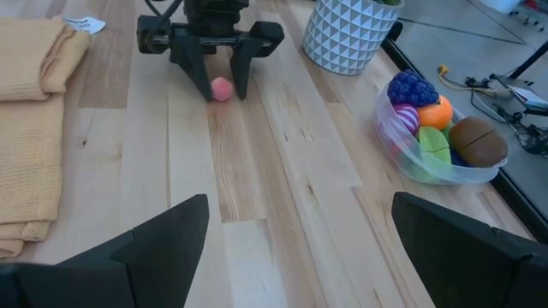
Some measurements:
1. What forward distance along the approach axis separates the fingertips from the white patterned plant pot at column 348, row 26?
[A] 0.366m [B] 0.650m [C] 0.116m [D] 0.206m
[A] 0.366m
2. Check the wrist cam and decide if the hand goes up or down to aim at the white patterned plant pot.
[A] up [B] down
[A] up
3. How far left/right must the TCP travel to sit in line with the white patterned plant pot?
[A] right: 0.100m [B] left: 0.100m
[A] right: 0.100m
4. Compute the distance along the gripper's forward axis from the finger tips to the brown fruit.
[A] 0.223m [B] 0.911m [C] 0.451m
[A] 0.223m
